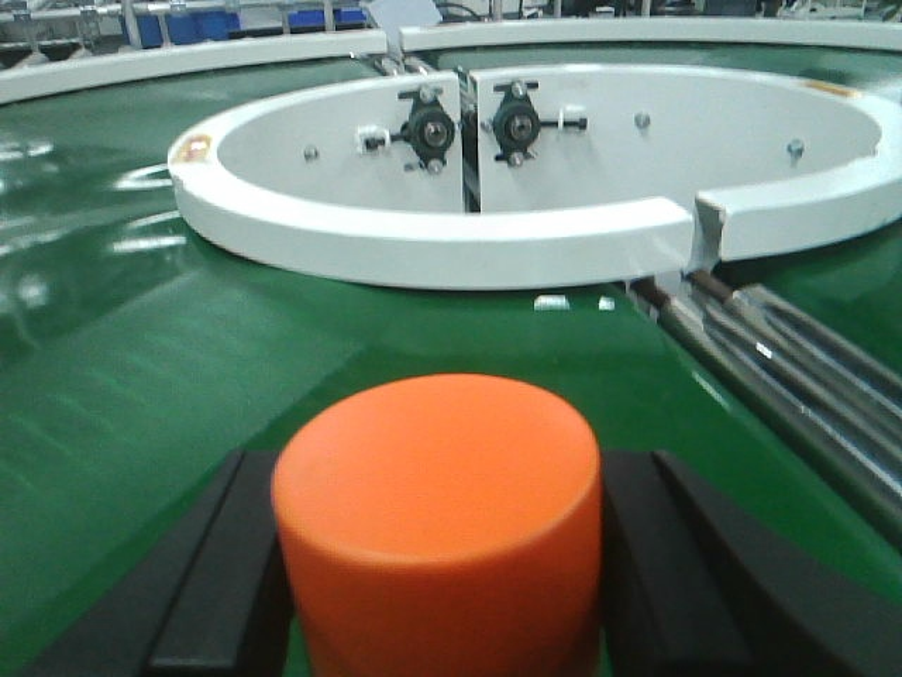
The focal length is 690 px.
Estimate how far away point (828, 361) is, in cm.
32.5
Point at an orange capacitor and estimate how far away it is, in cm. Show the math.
Location: (437, 499)
Endpoints: (279, 525), (599, 525)
Size in pixels = 599 − 279 = 320 px
Physical size ≈ 4.2 cm
Depth = focal length × physical size / size in pixels = 690 × 4.2 / 320 = 9.1 cm
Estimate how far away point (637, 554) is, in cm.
9.1
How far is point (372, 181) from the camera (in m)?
0.831
